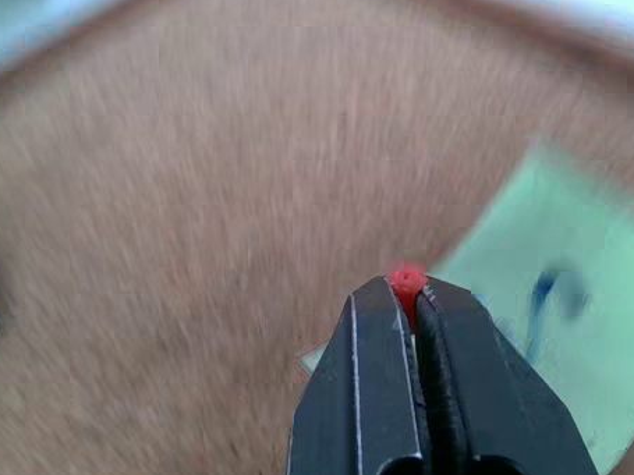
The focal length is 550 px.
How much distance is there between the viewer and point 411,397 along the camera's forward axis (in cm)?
6.3

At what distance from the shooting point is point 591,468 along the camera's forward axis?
0.06m

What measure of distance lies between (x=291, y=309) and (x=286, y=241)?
0.02 meters

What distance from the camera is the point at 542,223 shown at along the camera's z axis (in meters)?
0.13

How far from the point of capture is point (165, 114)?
18.1cm

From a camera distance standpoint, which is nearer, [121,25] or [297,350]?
[297,350]

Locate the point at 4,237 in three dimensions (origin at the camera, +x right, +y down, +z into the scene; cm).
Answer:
(-8.9, 0.0, 15.8)

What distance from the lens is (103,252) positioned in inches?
5.81

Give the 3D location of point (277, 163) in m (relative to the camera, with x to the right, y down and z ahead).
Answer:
(-0.011, -0.021, 0.157)

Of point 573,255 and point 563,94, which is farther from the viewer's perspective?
point 563,94

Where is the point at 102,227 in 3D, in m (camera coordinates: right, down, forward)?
(-0.060, -0.003, 0.154)

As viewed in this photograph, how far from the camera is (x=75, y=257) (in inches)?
5.85

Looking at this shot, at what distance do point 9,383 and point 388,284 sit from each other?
0.310 ft

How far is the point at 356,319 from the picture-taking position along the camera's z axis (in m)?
0.08

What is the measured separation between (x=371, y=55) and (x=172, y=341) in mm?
112

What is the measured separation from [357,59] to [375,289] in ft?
0.36

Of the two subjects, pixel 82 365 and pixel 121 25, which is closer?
pixel 82 365

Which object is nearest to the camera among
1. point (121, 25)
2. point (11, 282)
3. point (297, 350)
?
point (297, 350)

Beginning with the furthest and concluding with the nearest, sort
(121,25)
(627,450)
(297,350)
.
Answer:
(121,25) > (297,350) > (627,450)

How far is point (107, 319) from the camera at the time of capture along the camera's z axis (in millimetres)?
134

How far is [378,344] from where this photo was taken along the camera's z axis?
7.3 centimetres

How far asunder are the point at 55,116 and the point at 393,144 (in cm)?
11.7

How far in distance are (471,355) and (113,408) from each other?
0.09m
